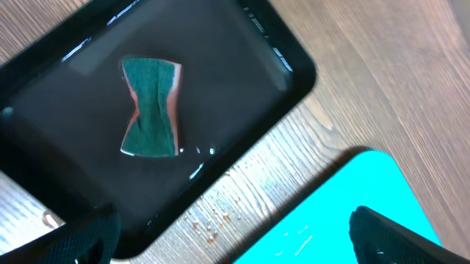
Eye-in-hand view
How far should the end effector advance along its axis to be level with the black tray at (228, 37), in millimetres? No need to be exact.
205 millimeters

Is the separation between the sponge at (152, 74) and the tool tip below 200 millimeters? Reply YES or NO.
YES

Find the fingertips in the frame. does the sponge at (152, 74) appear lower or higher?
higher

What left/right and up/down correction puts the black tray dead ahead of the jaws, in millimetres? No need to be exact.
left: 8 millimeters, up: 51 millimeters

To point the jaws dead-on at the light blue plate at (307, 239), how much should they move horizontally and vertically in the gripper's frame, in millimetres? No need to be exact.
right: 93 millimeters, down: 185 millimeters

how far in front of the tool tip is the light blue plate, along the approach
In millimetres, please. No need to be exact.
143 millimeters

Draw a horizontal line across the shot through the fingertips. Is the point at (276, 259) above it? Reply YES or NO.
NO

